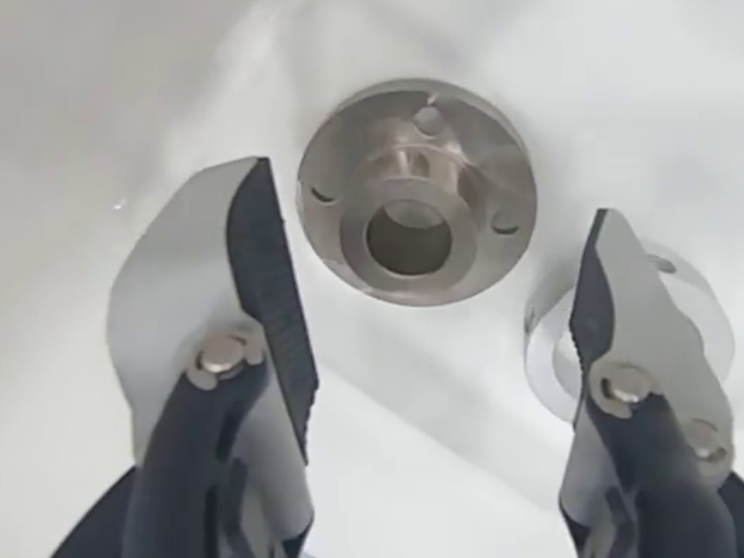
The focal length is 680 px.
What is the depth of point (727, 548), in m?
0.072
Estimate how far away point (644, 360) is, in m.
0.097
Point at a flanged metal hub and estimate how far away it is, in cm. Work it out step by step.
Position in the image: (414, 200)
Edge pixels: (297, 193), (536, 193)
Size in pixels = 536 - 297 = 239 px
True size ≈ 5.5 cm
Distance from the camera = focal length × true size / size in pixels = 680 × 5.5 / 239 = 15.6 cm
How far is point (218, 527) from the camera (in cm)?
7.4
